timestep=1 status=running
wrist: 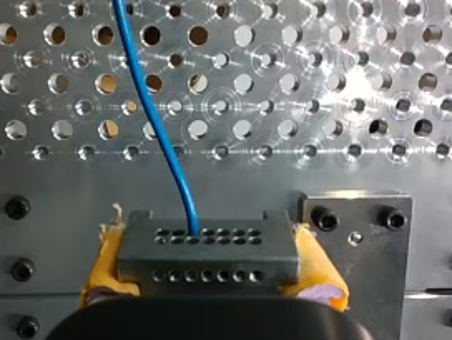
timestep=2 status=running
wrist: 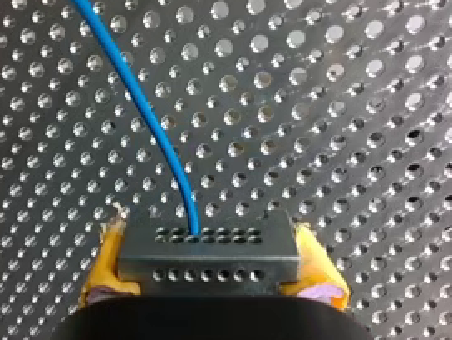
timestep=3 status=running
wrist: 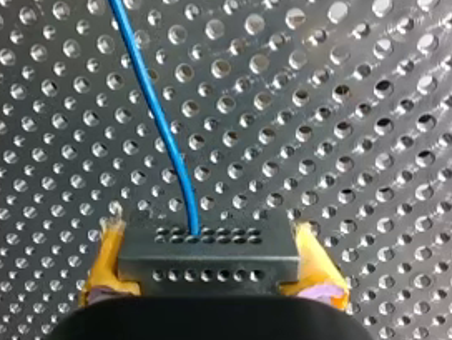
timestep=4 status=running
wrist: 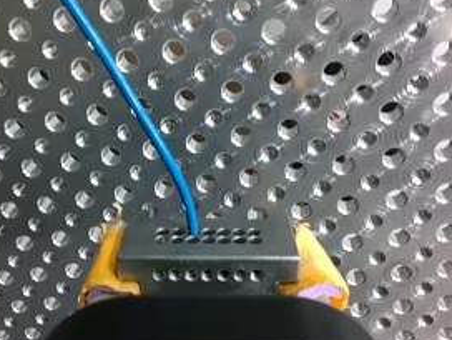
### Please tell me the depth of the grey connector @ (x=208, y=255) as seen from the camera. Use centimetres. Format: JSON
{"answer_cm": 11.4}

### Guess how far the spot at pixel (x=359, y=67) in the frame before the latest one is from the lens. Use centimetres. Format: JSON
{"answer_cm": 25.7}

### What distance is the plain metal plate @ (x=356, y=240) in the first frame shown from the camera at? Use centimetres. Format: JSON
{"answer_cm": 23.7}

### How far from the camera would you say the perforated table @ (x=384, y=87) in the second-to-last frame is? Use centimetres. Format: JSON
{"answer_cm": 26.1}

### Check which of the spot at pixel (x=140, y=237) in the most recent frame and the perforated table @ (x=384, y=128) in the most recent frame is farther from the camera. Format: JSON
{"answer": "perforated table @ (x=384, y=128) in the most recent frame"}

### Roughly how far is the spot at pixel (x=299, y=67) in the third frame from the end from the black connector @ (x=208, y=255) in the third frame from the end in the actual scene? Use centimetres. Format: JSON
{"answer_cm": 19.1}

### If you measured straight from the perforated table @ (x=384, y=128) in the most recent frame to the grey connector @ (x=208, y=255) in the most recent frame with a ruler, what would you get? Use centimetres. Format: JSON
{"answer_cm": 12.3}

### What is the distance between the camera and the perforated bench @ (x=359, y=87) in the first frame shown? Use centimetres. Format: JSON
{"answer_cm": 22.4}

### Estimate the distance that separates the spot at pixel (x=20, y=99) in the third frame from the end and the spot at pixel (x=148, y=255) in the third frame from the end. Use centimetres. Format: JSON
{"answer_cm": 24.6}

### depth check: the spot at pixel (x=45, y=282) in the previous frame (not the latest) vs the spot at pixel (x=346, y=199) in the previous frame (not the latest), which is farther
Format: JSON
{"answer": "spot at pixel (x=45, y=282) in the previous frame (not the latest)"}

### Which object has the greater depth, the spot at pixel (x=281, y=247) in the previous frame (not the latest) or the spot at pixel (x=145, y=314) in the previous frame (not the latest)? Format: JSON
{"answer": "spot at pixel (x=281, y=247) in the previous frame (not the latest)"}

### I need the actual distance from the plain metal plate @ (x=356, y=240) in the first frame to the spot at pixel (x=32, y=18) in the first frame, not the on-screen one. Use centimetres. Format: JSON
{"answer_cm": 17.3}

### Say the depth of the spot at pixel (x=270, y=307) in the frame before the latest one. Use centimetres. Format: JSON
{"answer_cm": 8.2}

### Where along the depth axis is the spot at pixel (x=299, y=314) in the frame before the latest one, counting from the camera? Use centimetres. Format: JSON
{"answer_cm": 8.1}

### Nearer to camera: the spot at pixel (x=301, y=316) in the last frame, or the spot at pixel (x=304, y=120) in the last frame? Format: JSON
{"answer": "spot at pixel (x=301, y=316) in the last frame"}

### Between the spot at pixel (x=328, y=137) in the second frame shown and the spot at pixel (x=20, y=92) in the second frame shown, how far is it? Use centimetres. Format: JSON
{"answer_cm": 19.5}

